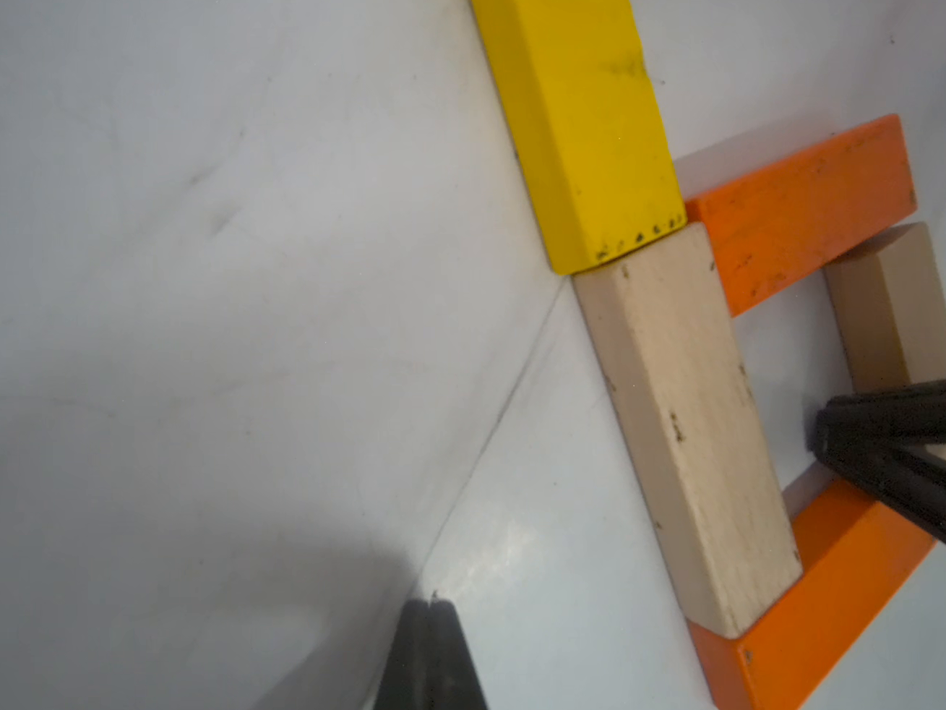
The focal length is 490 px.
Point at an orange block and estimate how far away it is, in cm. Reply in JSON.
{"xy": [798, 212], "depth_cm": 12.4}
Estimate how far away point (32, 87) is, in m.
0.07
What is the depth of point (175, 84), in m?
0.08
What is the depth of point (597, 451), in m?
0.12
